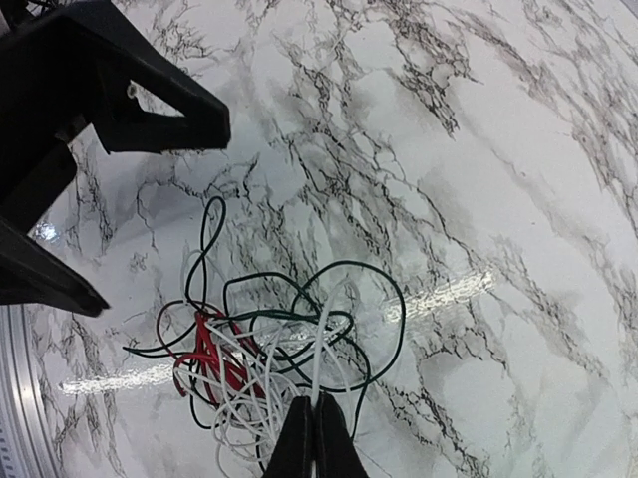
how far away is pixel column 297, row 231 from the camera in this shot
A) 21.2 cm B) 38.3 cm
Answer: A
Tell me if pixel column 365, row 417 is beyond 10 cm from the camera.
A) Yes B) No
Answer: A
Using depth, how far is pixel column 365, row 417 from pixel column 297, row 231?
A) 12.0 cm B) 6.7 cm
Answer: A
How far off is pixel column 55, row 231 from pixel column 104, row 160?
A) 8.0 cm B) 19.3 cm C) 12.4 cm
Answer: A
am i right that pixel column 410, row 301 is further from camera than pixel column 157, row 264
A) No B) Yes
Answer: A
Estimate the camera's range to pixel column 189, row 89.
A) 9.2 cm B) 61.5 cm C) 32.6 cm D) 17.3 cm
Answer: A
